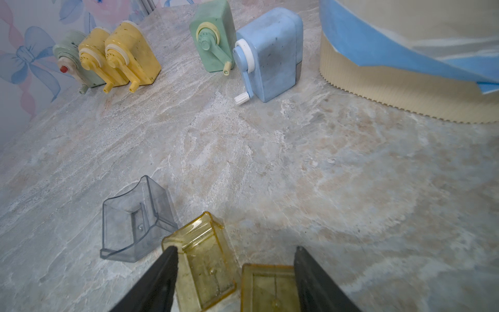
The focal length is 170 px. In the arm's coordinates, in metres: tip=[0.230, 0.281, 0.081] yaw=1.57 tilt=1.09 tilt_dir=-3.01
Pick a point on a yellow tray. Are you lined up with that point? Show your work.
Yellow tray: at (202, 259)
Going straight down, the gripper lands at: (259, 268)
Error right in the picture ≈ -0.054 m
Error up in the picture ≈ 0.007 m
Picture right, in the arm's axes = (cos(yaw), sin(yaw)) = (cos(1.57), sin(1.57)) = (0.001, 1.000)
Picture up, in the arm's axes = (-sin(yaw), cos(yaw)) = (-1.000, 0.001)
Move = error right × picture right + error up × picture up = -0.054 × (0.001, 1.000) + 0.007 × (-1.000, 0.001) = (-0.007, -0.054) m
Goal = tip + move = (0.230, 0.281) + (-0.007, -0.054) = (0.223, 0.227) m
Distance to move = √((-0.007)² + (-0.054)²) = 0.054 m
Lined up (within 0.02 m)? 0.054 ≥ 0.02, so no
